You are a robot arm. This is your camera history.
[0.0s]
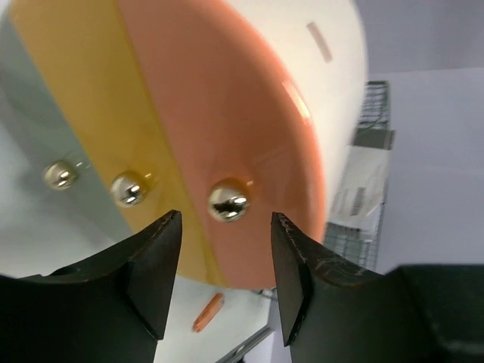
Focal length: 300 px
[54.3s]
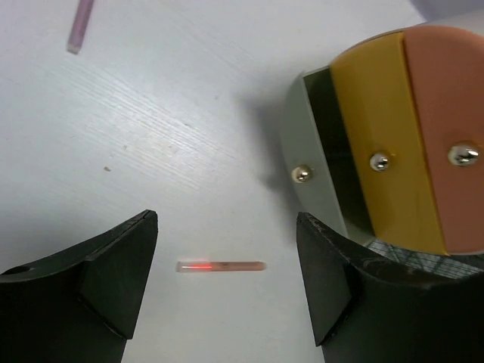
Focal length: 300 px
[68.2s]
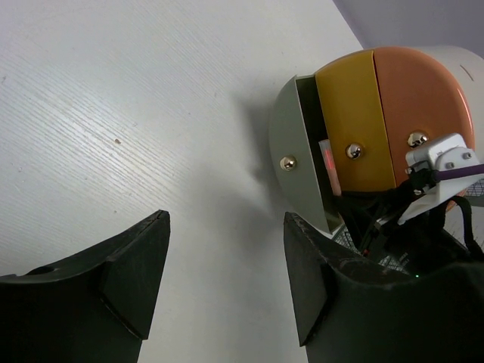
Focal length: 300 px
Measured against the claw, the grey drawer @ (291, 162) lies right.
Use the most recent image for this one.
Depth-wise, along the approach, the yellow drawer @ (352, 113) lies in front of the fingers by 22.4 centimetres.
